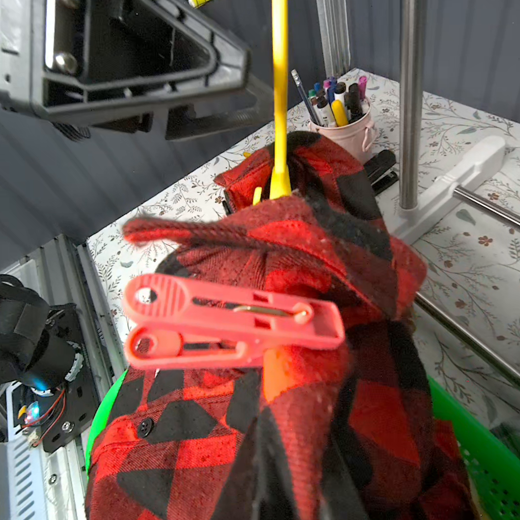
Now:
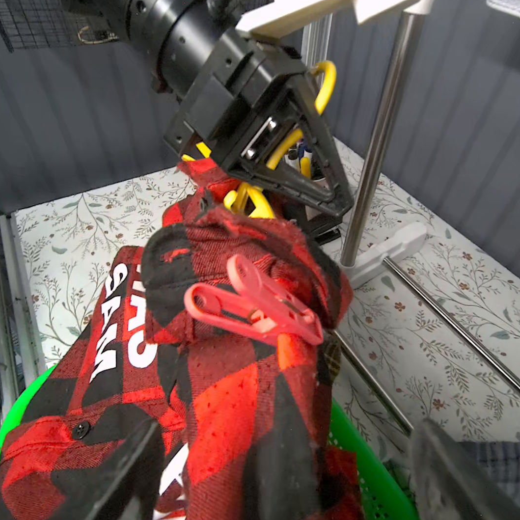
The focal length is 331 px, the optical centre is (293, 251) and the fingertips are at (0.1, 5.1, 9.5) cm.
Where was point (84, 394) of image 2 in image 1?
[149, 390]
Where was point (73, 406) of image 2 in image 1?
[140, 404]
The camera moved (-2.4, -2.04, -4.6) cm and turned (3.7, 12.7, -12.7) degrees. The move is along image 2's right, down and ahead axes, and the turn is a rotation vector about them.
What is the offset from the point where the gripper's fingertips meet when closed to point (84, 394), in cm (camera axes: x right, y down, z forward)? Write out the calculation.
In image 1: (149, 390)
Lens distortion: small
Corrected for the turn = (149, 390) rotated by (-3.7, -12.7, 12.7) degrees = (8, 388)
Disparity in x = 8 - 84 = -76 px
Pixels from centre = 8 - 293 = -285 px
Depth = (focal length · move right - pixels from centre · move ahead) / disparity = (331 · (-2.4) - (-285) · (-4.6)) / (-76) = (-794.4 - 1311) / (-76) = -2105.4 / (-76) = 27.7 cm
Right of the camera ≈ -17.6 cm
Down from the camera ≈ 11.2 cm
From the fingertips = (right, down, depth) - fingertips = (-17.6, 11.2, 27.7) - (0.1, 5.1, 9.5) = (-17.7, 6.1, 18.2) cm
Between the fingers? no
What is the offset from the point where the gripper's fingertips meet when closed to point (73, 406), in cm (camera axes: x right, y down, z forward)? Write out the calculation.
In image 1: (140, 404)
Lens distortion: small
Corrected for the turn = (140, 404) rotated by (-3.7, -12.7, 12.7) degrees = (-9, 404)
Disparity in x = -9 - 73 = -82 px
Pixels from centre = -9 - 293 = -302 px
Depth = (focal length · move right - pixels from centre · move ahead) / disparity = (331 · (-2.4) - (-302) · (-4.6)) / (-82) = (-794.4 - 1389.2) / (-82) = -2183.6 / (-82) = 26.6 cm
Right of the camera ≈ -17.7 cm
Down from the camera ≈ 11.7 cm
From the fingertips = (right, down, depth) - fingertips = (-17.7, 11.7, 26.6) - (0.1, 5.1, 9.5) = (-17.8, 6.6, 17.1) cm
Between the fingers? no
